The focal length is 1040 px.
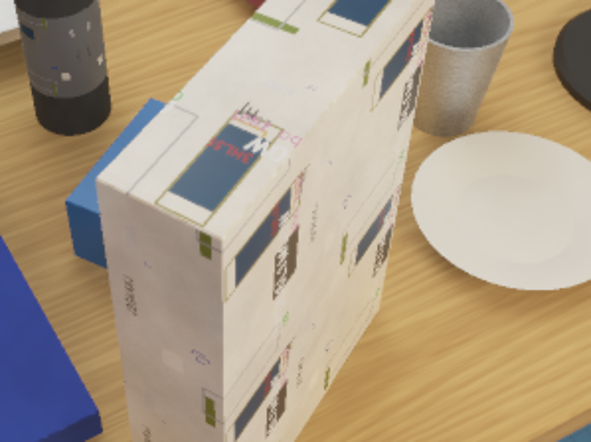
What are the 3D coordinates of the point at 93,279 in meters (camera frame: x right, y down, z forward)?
(-0.137, 0.040, 0.702)

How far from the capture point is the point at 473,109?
2.583 ft

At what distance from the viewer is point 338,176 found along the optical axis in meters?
0.479

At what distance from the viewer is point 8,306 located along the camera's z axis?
652 millimetres

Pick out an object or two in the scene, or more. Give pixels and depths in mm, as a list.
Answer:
- plate [518, 210]: 755 mm
- cup [461, 68]: 739 mm

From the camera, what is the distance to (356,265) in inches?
23.05

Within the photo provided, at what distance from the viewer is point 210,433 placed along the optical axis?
49.4 centimetres

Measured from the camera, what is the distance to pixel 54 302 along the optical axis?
0.687 meters

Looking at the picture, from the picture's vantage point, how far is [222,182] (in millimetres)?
395

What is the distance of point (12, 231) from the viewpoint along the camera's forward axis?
2.377ft
